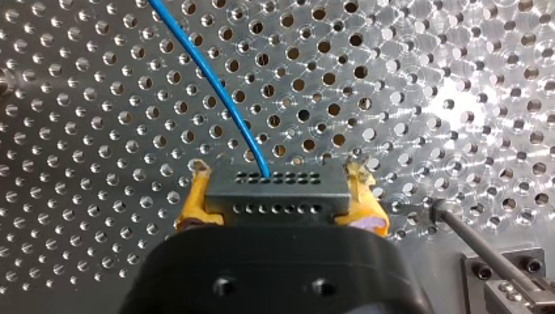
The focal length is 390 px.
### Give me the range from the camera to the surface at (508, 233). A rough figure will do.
26 centimetres

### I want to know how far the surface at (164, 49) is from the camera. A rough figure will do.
26 centimetres

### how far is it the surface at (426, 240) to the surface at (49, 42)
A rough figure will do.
29 centimetres

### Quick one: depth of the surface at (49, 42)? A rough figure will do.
27 centimetres

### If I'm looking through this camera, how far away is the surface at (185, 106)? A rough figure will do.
27 centimetres

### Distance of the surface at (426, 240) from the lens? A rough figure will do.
27 centimetres

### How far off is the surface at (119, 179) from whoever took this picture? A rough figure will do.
28 centimetres

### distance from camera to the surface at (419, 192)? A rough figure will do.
26 centimetres

